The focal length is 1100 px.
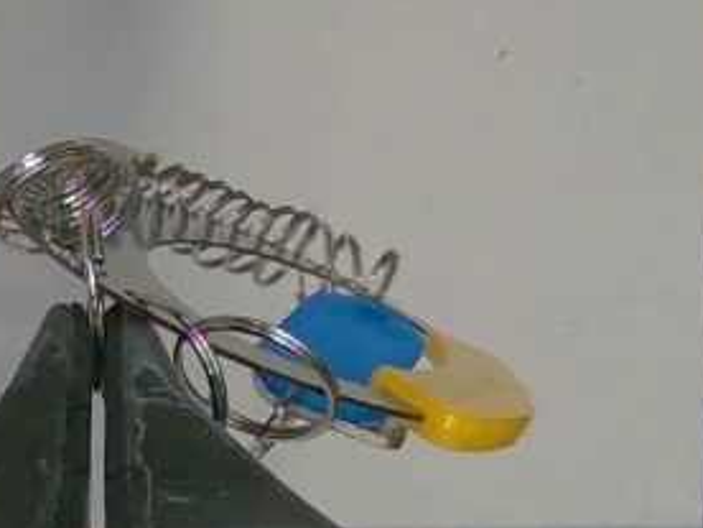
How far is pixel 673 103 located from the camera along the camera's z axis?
384 millimetres

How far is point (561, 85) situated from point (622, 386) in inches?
4.00

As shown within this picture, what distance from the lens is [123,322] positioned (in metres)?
0.132

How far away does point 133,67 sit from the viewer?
1.425 feet

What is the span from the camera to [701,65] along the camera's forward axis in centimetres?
38.3

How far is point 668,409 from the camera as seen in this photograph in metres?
0.380

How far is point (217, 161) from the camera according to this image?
1.388 feet

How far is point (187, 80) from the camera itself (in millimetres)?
428

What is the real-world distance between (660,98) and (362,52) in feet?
0.332

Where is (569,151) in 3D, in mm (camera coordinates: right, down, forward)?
(70, -38, 392)

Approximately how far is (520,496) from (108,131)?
205 millimetres

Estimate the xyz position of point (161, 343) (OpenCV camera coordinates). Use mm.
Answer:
(-22, 9, 126)

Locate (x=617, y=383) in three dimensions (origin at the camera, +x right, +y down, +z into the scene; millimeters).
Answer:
(83, 38, 383)

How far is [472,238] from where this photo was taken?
15.63 inches

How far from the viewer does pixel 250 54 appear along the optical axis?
42.2 centimetres

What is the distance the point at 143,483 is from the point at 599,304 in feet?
1.035
